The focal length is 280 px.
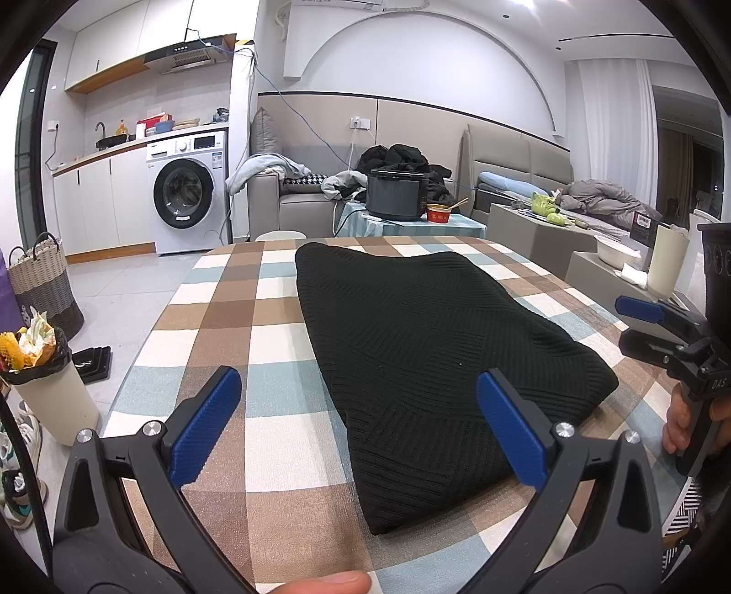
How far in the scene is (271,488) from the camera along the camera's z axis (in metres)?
0.155

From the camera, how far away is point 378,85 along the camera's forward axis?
2602 millimetres

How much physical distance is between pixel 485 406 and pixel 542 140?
4595 mm

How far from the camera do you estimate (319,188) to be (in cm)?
203.5

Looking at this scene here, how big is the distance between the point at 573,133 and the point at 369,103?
345.9cm

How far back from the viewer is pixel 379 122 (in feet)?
9.059

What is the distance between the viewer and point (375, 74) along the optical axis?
8.328 ft

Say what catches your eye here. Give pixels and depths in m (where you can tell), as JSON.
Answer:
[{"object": "black cooker", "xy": [396, 195], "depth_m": 1.280}, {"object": "woven basket", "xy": [44, 283]}, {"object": "black knitted garment", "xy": [425, 347], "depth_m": 0.249}, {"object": "checked table", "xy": [219, 320], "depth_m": 0.337}, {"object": "washing machine", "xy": [187, 192], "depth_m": 1.850}]

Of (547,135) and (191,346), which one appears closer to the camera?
(191,346)

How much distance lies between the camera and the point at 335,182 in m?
1.872

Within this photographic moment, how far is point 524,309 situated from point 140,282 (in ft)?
7.362

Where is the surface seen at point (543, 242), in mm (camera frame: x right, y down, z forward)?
(696, -179, 890)

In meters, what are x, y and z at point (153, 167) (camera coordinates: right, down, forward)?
(-1.710, -1.015, 1.709)

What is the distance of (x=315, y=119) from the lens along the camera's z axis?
8.455ft

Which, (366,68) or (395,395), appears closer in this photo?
(395,395)

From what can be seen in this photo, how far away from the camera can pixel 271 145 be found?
203.9cm

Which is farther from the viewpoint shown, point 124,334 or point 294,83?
point 294,83

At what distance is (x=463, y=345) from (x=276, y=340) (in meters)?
0.204
